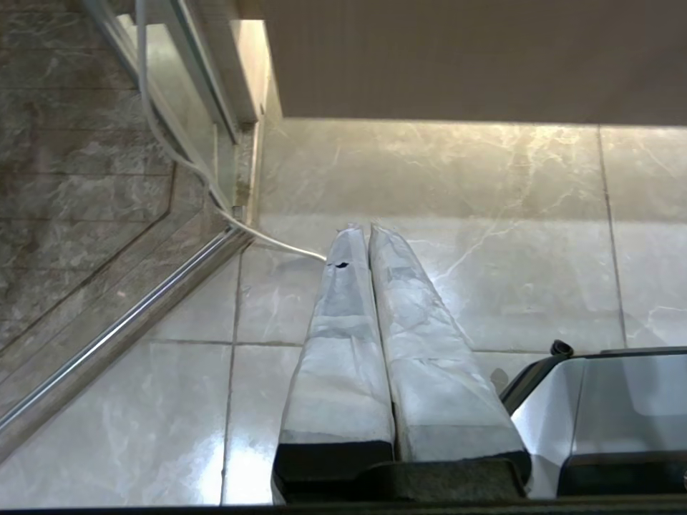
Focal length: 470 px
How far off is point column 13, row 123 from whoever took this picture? 49cm.
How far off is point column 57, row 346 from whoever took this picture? 42cm.
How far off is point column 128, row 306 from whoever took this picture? 43cm.
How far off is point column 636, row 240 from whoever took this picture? 48cm.
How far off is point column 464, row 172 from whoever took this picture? 50cm.
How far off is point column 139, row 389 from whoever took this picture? 43cm.
